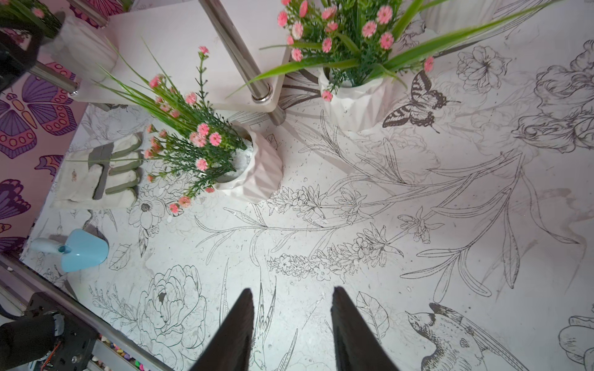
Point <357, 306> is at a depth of 24 cm.
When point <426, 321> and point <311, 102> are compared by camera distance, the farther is point <311, 102>.
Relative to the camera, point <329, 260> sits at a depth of 27 cm.
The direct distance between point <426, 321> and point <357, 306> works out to 7 cm.
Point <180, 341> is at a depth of 30 cm.
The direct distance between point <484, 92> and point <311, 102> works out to 22 cm.
